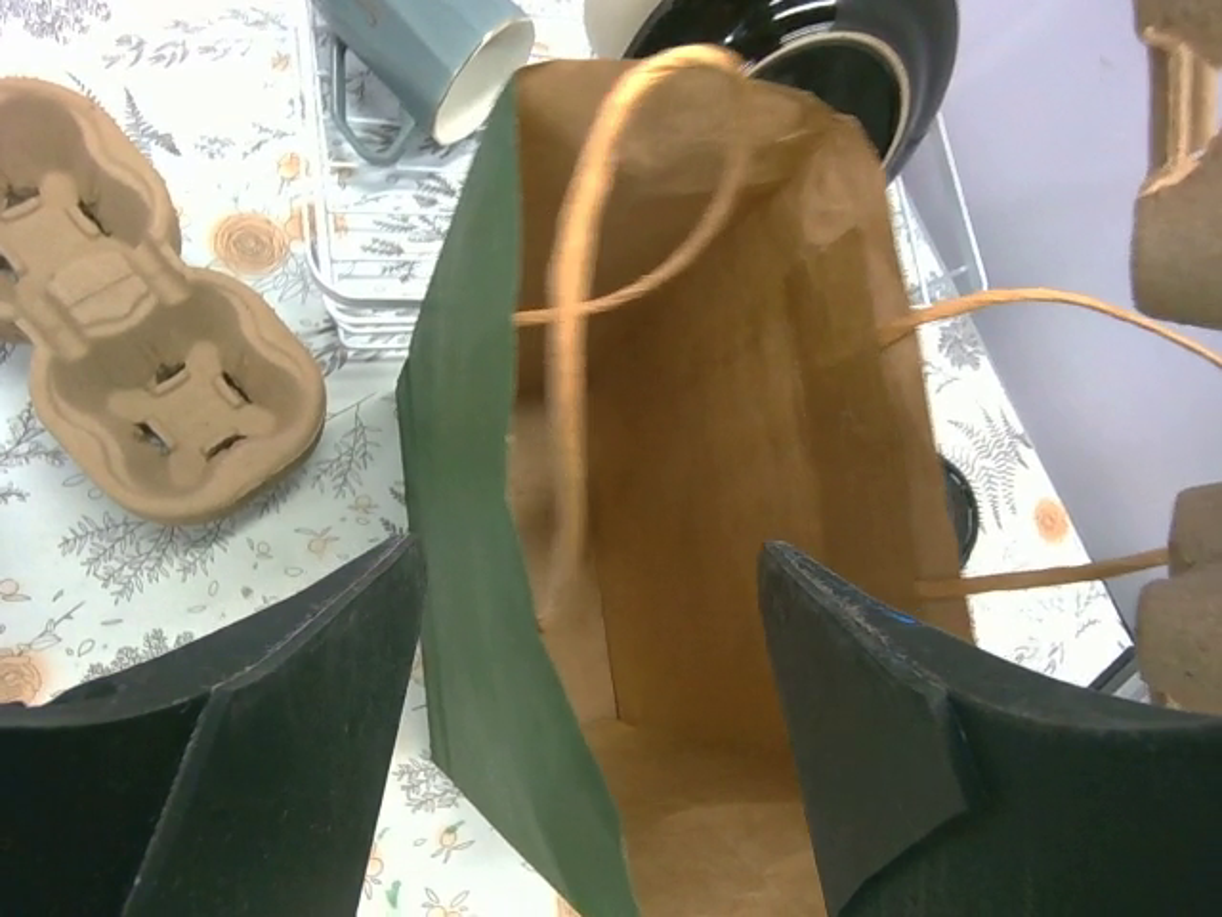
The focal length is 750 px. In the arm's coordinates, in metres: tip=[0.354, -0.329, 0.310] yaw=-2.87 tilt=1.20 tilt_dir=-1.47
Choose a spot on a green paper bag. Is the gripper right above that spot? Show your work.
Green paper bag: at (652, 386)
Going straight down, the gripper lands at: (385, 638)
Error right in the image ≈ 0.097 m
Error up in the image ≈ 0.114 m
Image right, in the arm's axes = (cos(yaw), sin(yaw)) = (cos(-2.87), sin(-2.87)) = (-0.963, -0.268)
Image up, in the arm's axes = (-sin(yaw), cos(yaw)) = (0.268, -0.963)
Move = error right × image right + error up × image up = 0.097 × (-0.963, -0.268) + 0.114 × (0.268, -0.963) = (-0.063, -0.136) m
Target = tip + move = (0.354, -0.329) + (-0.063, -0.136) = (0.291, -0.465) m
Distance to move = √((-0.063)² + (-0.136)²) = 0.150 m
Lined up (within 0.02 m)? 0.150 ≥ 0.02, so no
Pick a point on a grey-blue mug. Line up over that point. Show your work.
Grey-blue mug: at (447, 56)
Going straight down, the gripper lands at: (385, 638)
Error right in the image ≈ -0.010 m (measured in the arm's xy plane; from this camera angle, the point appears right of the landing spot)
Error up in the image ≈ 0.286 m
Image right, in the arm's axes = (cos(yaw), sin(yaw)) = (cos(-2.87), sin(-2.87)) = (-0.963, -0.268)
Image up, in the arm's axes = (-sin(yaw), cos(yaw)) = (0.268, -0.963)
Move = error right × image right + error up × image up = -0.010 × (-0.963, -0.268) + 0.286 × (0.268, -0.963) = (0.086, -0.273) m
Target = tip + move = (0.354, -0.329) + (0.086, -0.273) = (0.440, -0.602) m
Distance to move = √(0.086² + (-0.273)²) = 0.286 m
Lined up to begin with (within 0.02 m)? 0.286 ≥ 0.02, so no
